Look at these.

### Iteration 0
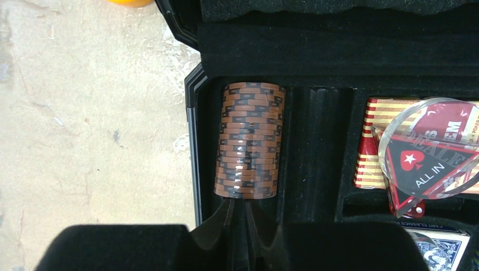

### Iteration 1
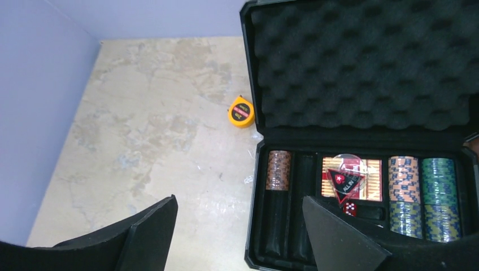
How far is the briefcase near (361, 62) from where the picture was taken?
33.9 centimetres
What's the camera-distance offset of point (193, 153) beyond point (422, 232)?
18.5 centimetres
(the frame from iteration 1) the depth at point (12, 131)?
57.2 centimetres
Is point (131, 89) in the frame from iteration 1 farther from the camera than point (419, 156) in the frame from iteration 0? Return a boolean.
true
